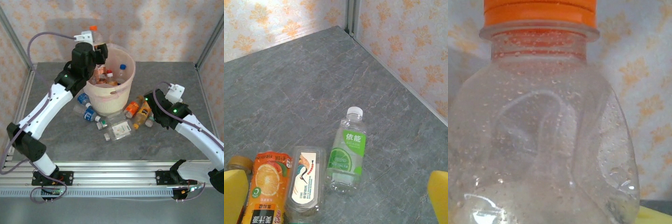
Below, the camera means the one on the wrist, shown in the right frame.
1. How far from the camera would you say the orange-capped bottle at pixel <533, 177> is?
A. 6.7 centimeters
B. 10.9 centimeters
A
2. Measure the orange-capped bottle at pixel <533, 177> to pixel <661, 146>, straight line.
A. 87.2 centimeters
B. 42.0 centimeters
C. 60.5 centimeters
C
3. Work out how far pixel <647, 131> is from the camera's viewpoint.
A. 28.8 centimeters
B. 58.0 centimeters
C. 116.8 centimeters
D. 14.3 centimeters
B
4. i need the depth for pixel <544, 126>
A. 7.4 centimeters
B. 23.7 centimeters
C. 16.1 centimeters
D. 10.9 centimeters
A
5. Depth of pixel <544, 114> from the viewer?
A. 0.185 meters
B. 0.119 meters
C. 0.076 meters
C
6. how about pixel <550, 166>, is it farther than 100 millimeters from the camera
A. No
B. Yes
A
